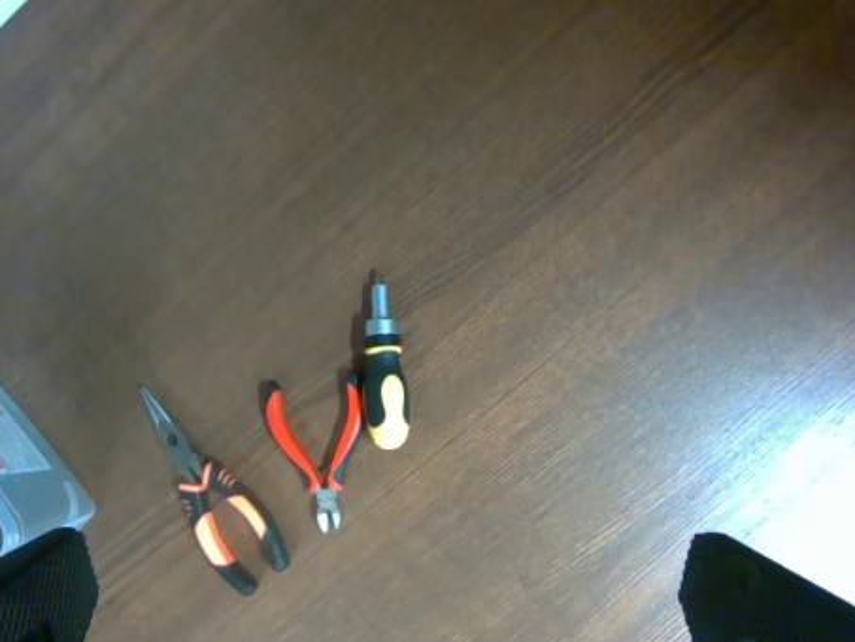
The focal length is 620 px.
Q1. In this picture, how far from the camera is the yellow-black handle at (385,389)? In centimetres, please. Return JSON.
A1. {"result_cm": 40.1}

